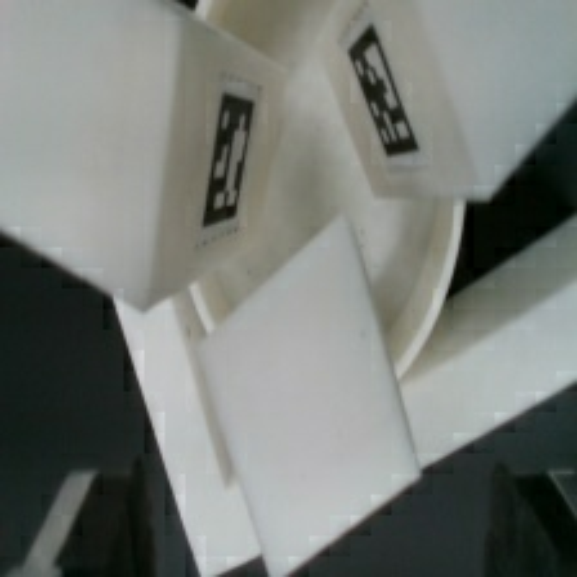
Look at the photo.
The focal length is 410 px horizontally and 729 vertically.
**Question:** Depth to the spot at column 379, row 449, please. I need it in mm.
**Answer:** 84 millimeters or so.

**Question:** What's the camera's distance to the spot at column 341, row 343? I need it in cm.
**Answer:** 8.1 centimeters.

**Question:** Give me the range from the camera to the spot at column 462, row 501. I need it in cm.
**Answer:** Estimated at 18.8 centimeters.

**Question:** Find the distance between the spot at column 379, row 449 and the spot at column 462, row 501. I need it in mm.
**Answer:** They're about 126 millimeters apart.

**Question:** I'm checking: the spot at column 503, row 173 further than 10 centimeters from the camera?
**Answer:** no

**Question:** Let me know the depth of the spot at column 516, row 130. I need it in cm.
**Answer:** Estimated at 7.5 centimeters.

